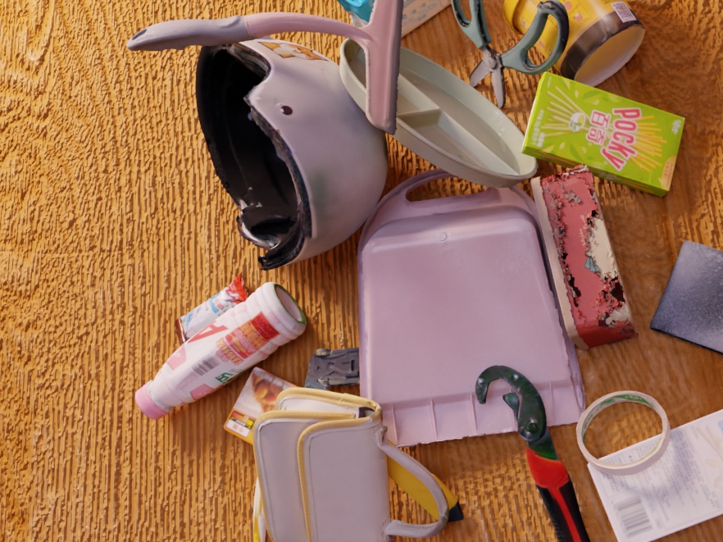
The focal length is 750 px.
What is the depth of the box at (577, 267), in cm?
73.5
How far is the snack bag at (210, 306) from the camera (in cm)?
85.9
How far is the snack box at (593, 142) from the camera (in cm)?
77.2
